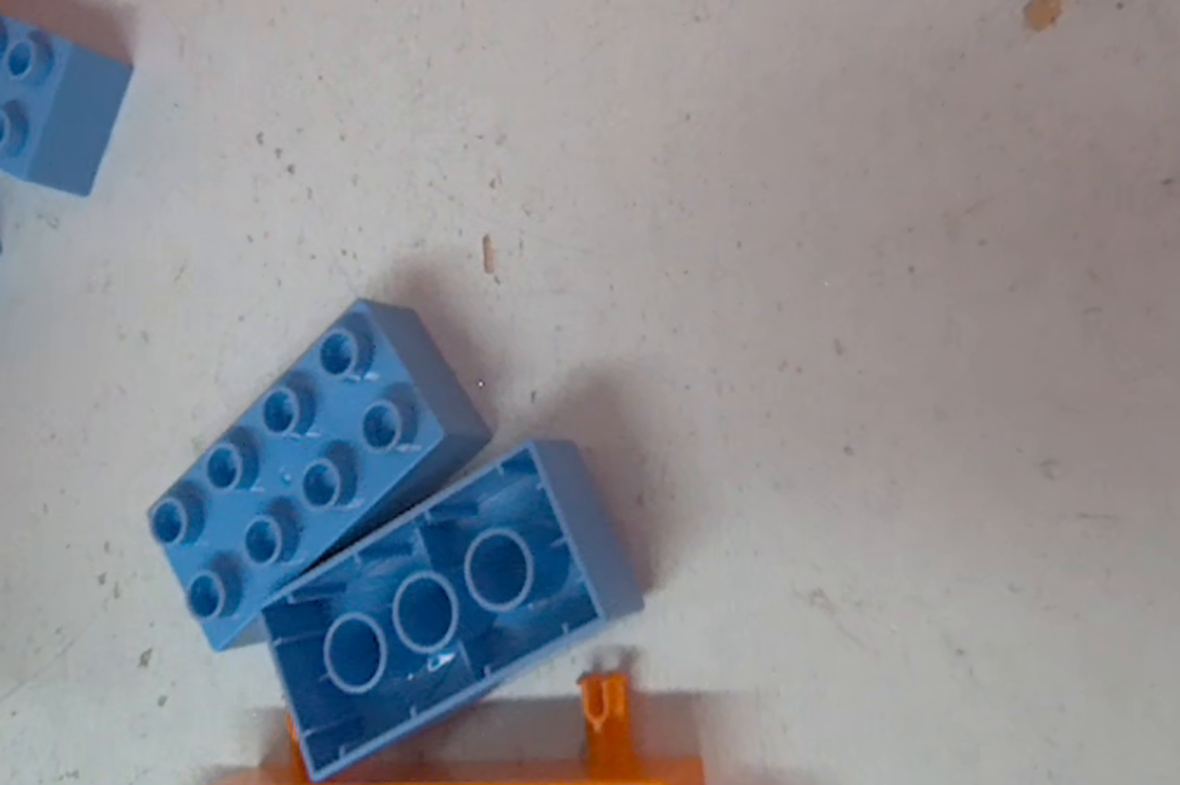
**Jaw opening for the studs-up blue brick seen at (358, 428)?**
3.0 cm.

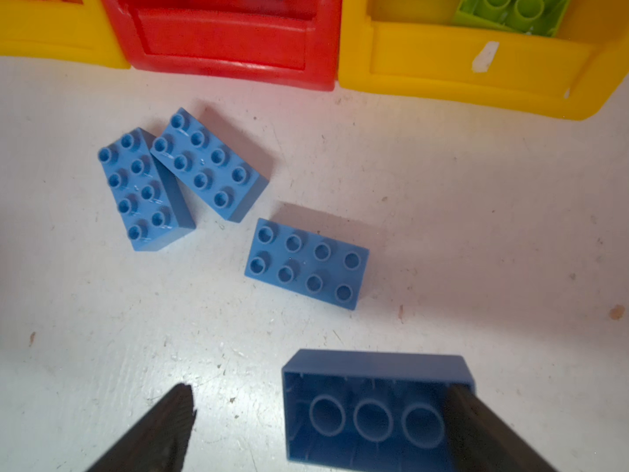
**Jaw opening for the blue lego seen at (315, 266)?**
3.1 cm.

